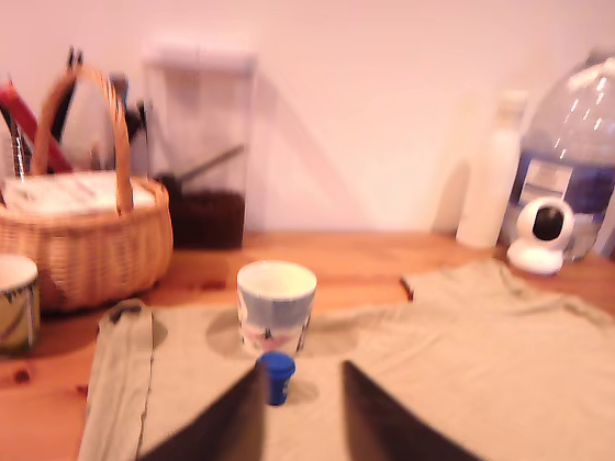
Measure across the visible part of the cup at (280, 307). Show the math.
Real size: about 7.5 cm
Opposite edges: (237, 307), (312, 307)
Apparent size = 312 - 237 = 75 px
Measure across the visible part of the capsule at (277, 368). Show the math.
Real size: about 4.5 cm
Opposite edges: (273, 351), (286, 400)
Apparent size = sqrt((286 - 273)^2 + (400 - 351)^2) = 51 px
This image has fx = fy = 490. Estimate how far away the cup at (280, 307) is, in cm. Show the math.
Distance from the camera = focal length * real size / apparent size = 490 * 7.5 / 75 = 49.0 cm
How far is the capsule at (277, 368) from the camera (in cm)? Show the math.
Distance from the camera = focal length * real size / apparent size = 490 * 4.5 / 51 = 43.2 cm
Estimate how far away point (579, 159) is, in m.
0.776
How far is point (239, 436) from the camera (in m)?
0.094
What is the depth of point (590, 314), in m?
0.638
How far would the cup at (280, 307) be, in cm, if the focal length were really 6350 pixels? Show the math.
Distance from the camera = focal length * real size / apparent size = 6350 * 7.5 / 75 = 635.0 cm
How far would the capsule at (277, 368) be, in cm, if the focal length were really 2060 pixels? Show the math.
Distance from the camera = focal length * real size / apparent size = 2060 * 4.5 / 51 = 181.8 cm
